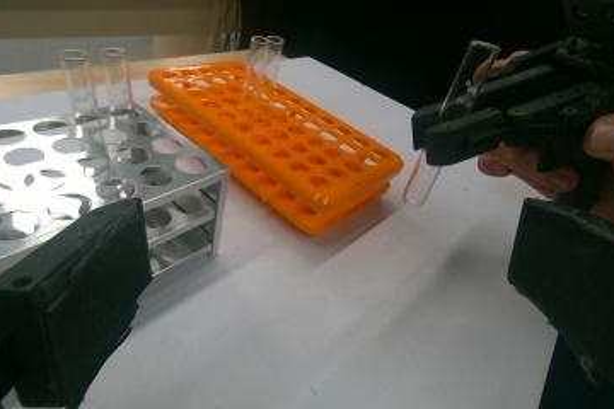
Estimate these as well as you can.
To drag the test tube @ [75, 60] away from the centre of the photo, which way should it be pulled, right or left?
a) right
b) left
b) left
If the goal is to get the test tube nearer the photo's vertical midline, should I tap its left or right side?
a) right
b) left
b) left
